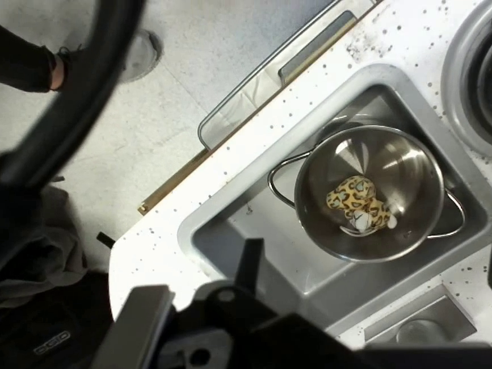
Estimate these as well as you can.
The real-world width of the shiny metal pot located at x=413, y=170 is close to 126 millimeters.
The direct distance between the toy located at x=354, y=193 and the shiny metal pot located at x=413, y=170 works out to 54 millimeters.
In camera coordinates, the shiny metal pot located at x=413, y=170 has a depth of 347 millimeters.
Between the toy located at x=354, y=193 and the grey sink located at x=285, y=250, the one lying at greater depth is the grey sink.
